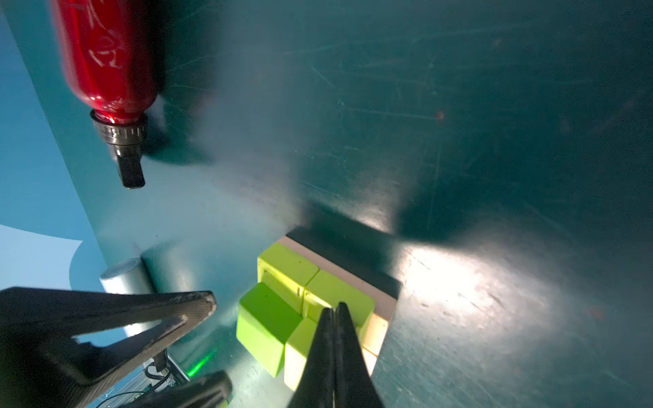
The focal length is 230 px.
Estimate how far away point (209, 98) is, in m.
0.14
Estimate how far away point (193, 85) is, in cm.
15.0
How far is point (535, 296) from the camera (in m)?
0.08
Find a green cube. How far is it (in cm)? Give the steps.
Location: (268, 320)
Edges: (247, 350), (287, 304)
Apparent size = √((287 - 247)² + (350 - 304)²) = 61 px
Actual size ≈ 3.1 cm
Distance from the camera = focal length · actual size / apparent size = 230 · 3.1 / 61 = 11.7 cm
